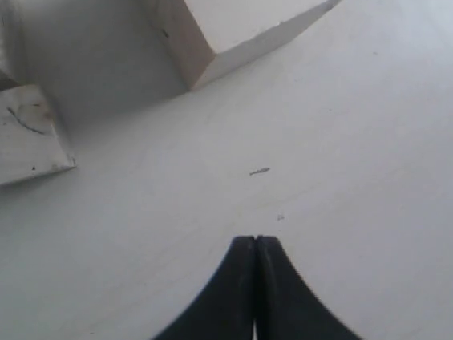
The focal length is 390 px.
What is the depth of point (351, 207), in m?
0.27
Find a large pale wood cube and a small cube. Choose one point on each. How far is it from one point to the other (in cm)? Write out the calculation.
Large pale wood cube: at (216, 28), depth ≈ 16.1 cm
Small cube: at (34, 150), depth ≈ 17.6 cm
Difference in the image plane ≈ 9.6 cm
Depth difference = 17.6 - 16.1 = 1.5 cm
Straight-line distance = sqrt(difference in the image plane^2 + depth difference^2) = sqrt(9.6^2 + 1.5^2) = 9.7 cm
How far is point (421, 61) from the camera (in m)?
0.28
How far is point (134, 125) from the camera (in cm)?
22.6
